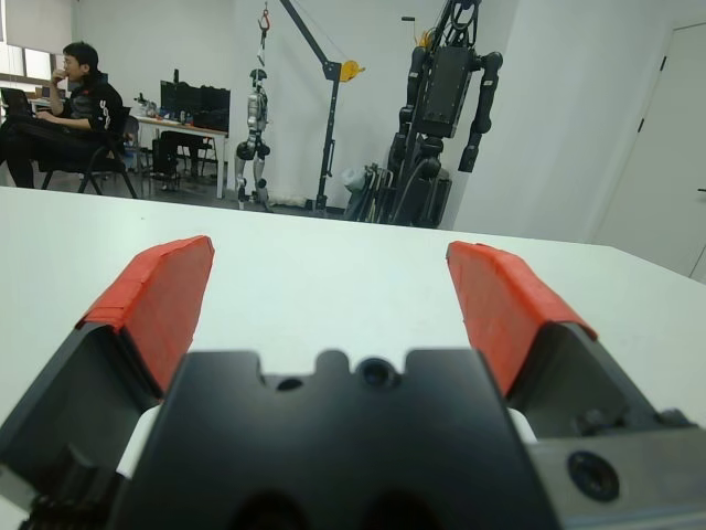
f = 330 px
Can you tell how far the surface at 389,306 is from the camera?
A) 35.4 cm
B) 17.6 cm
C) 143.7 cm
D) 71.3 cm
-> A
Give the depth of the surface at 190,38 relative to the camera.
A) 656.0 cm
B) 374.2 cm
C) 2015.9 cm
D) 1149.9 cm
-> B
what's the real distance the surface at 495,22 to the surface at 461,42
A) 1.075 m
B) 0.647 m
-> A
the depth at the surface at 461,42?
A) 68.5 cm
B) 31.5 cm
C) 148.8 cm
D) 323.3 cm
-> C
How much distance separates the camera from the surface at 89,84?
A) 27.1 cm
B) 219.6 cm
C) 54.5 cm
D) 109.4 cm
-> B
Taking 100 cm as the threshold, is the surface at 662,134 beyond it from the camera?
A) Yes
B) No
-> A
